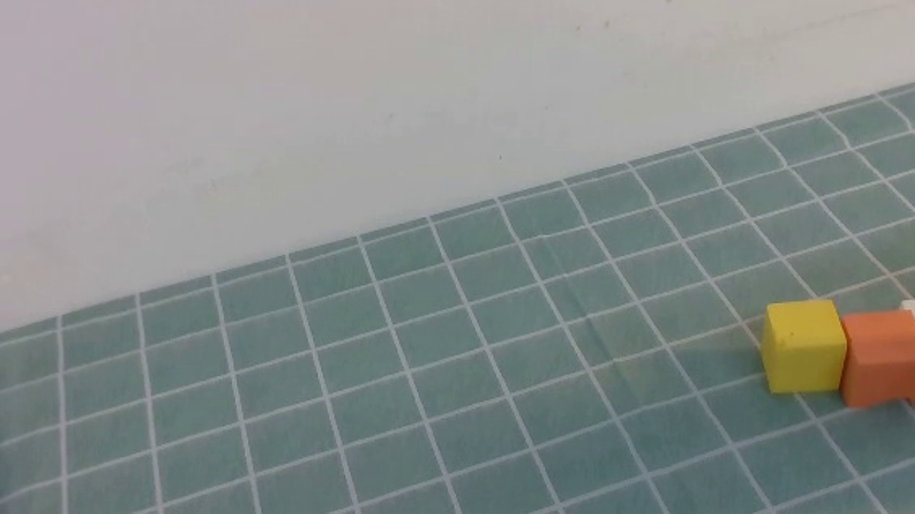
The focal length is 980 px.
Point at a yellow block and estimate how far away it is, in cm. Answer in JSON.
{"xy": [805, 341], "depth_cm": 51.2}
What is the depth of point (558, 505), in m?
0.496
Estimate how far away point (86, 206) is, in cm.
58.7
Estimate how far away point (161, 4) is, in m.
0.526
